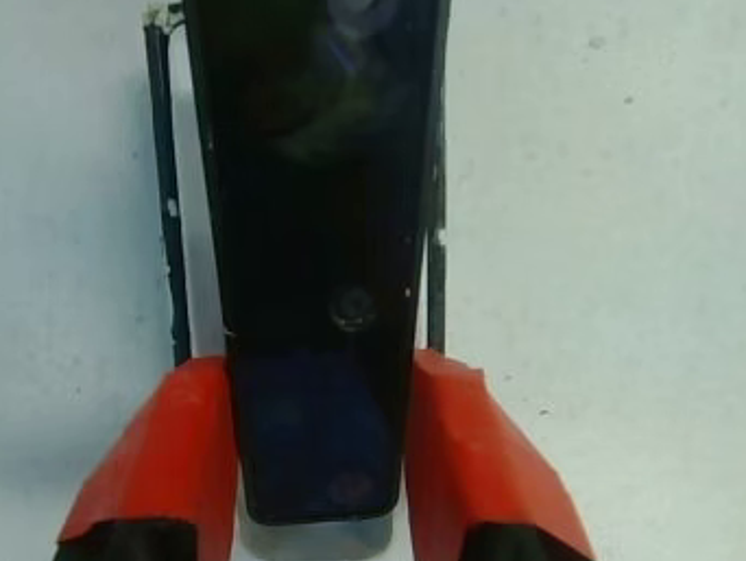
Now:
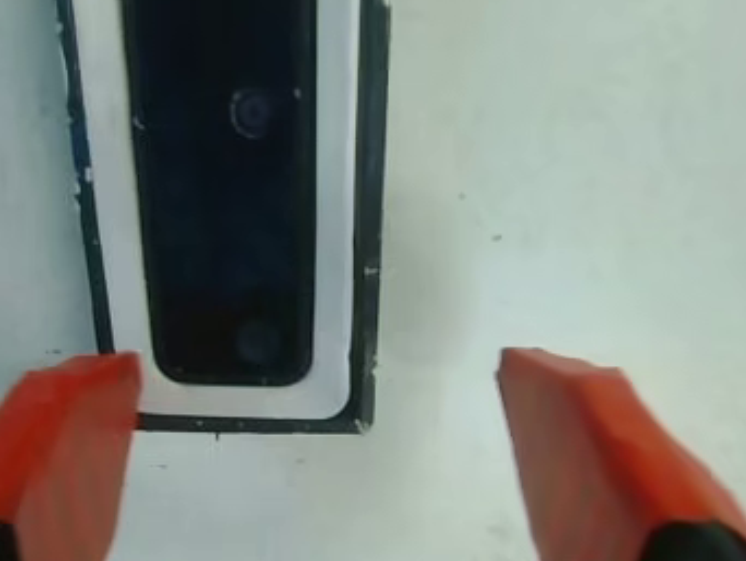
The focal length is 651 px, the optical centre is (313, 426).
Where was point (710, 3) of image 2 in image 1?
[724, 209]
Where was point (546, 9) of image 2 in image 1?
[575, 222]
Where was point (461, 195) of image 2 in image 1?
[508, 377]
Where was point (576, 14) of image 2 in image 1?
[603, 224]
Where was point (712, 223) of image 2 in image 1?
out of view
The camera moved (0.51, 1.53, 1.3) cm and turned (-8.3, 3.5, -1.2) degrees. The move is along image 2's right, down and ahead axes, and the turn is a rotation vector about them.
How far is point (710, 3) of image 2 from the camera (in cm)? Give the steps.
Same point in image 1: (724, 209)
Lens distortion: small
Without the rotation = (724, 209) rotated by (8.3, -3.5, 1.2) degrees = (698, 117)
Shift in y = 117 - 3 = 114 px
Pixels from centre = 117 - 426 = -309 px
Depth = (focal length * move down - pixels from centre * move ahead) / shift = (651 * 1.53 - (-309) * 1.3) / 114 = (996.03 - (-401.7)) / 114 = 1397.73 / 114 = 12.3 cm
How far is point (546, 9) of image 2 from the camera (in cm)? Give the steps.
Same point in image 1: (575, 222)
Lens distortion: small
Without the rotation = (575, 222) rotated by (8.3, -3.5, 1.2) degrees = (549, 124)
Shift in y = 124 - 9 = 115 px
Pixels from centre = 124 - 426 = -302 px
Depth = (focal length * move down - pixels from centre * move ahead) / shift = (651 * 1.53 - (-302) * 1.3) / 115 = (996.03 - (-392.6)) / 115 = 1388.63 / 115 = 12.1 cm
